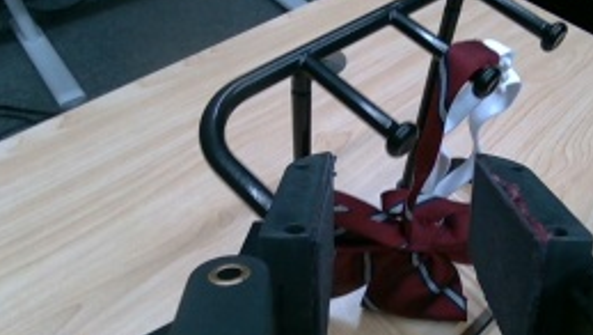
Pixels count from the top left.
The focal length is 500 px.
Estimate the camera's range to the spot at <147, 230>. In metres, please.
0.359
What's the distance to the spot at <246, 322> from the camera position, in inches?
2.4
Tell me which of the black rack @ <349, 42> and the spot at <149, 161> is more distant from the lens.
spot at <149, 161>
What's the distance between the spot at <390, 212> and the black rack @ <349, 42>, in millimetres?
98
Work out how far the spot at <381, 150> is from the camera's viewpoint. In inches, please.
15.7
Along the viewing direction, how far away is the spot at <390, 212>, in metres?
0.247
